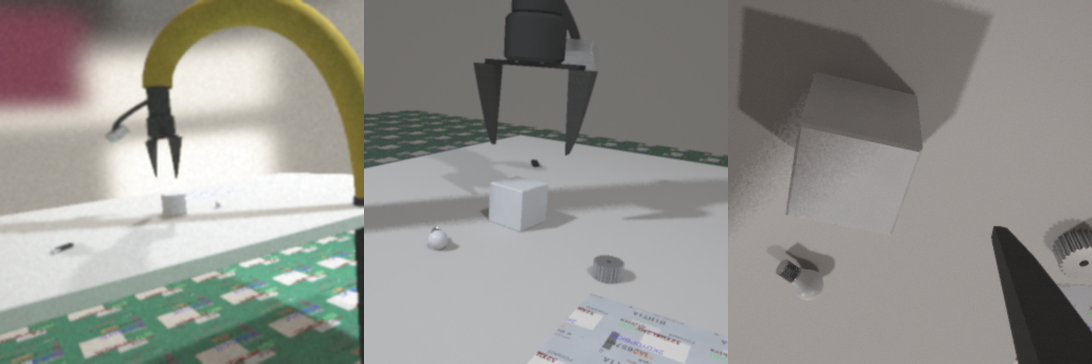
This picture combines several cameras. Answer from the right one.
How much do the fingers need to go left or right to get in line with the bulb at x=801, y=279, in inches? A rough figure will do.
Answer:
left by 2
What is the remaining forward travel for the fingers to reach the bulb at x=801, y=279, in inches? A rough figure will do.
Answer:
3
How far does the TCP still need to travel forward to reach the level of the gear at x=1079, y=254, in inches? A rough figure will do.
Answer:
3
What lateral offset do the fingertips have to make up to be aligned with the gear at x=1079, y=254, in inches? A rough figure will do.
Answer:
right by 5
